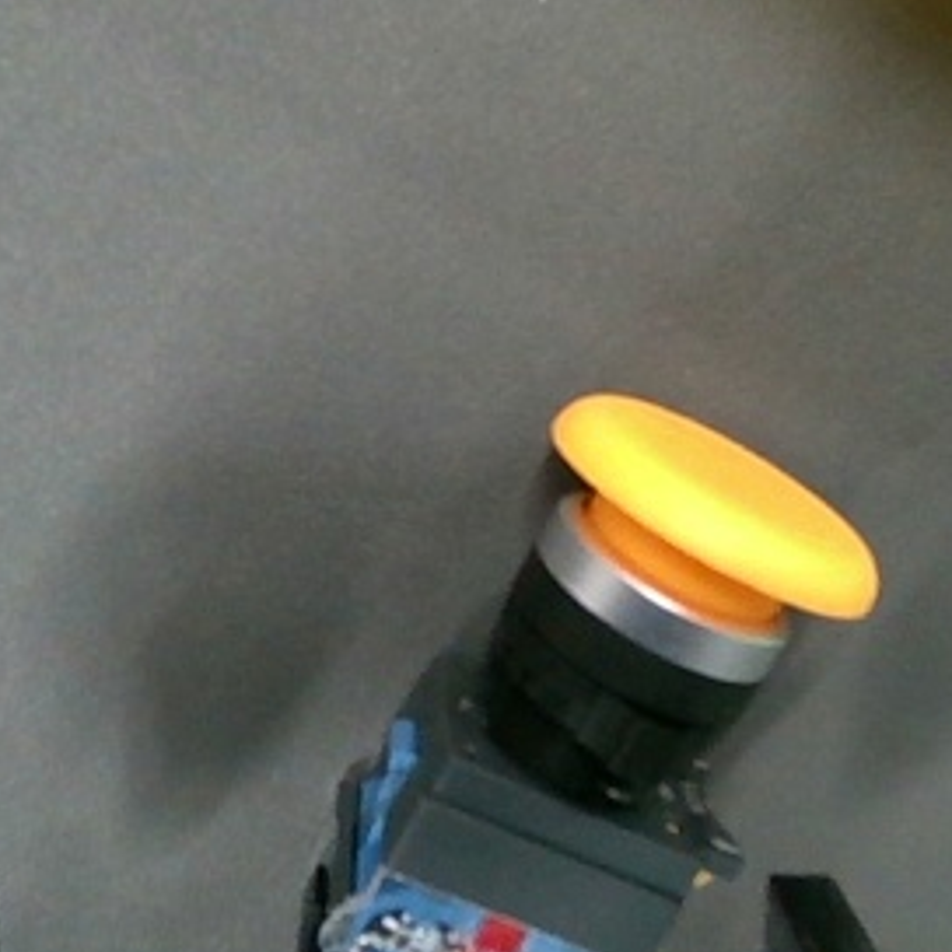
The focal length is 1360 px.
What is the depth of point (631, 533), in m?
0.141
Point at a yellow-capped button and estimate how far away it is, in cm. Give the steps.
Location: (708, 523)
Opposite edges: (554, 437), (866, 610)
Span in pixels = √((866 − 554)² + (610 − 437)²) = 357 px
Real span ≈ 3.8 cm
Distance from the camera = focal length × real span ÷ span in pixels = 1360 × 3.8 ÷ 357 = 14.5 cm
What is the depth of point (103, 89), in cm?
15.0
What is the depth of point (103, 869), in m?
0.174
